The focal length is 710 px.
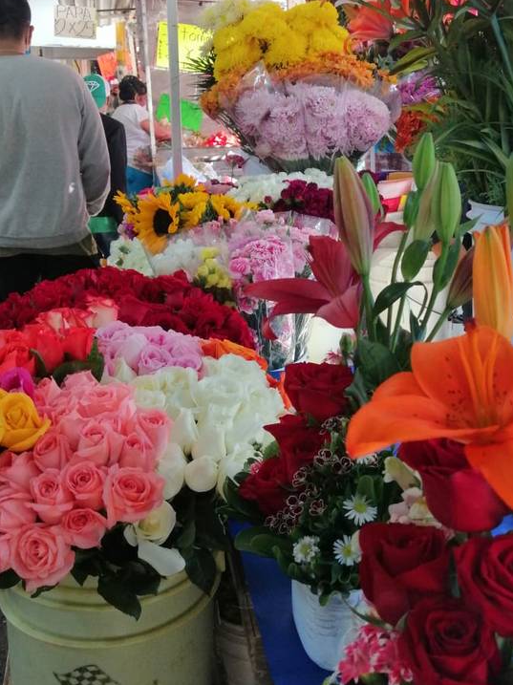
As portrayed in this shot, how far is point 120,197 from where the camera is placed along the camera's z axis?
1.79m

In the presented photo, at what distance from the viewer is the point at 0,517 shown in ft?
2.37

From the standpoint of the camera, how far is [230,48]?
187cm

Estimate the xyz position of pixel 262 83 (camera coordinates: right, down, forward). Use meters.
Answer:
(0.02, -0.67, 1.82)

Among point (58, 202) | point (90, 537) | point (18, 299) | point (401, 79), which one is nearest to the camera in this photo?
point (90, 537)

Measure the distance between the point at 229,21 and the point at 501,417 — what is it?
1.80m

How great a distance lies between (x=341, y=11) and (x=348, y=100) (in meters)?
0.53

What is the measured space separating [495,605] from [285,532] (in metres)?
0.34

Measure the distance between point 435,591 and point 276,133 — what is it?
5.26 ft

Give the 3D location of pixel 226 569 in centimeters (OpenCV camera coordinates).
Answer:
(-4, 32, 102)

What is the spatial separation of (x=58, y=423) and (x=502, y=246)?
525mm

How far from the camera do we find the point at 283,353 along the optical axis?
1526 mm

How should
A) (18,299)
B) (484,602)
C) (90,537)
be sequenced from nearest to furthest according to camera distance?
(484,602), (90,537), (18,299)

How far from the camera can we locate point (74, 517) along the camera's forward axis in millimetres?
714

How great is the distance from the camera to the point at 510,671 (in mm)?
407

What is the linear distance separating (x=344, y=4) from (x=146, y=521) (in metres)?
1.13

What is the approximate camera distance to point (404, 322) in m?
1.25

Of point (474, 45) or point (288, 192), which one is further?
point (288, 192)

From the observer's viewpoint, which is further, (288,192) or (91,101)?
(91,101)

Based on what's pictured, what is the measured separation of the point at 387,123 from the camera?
1.83 m

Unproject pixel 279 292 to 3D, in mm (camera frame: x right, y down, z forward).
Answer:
(20, -43, 613)

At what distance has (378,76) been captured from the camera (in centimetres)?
188

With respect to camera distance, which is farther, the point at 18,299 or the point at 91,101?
the point at 91,101
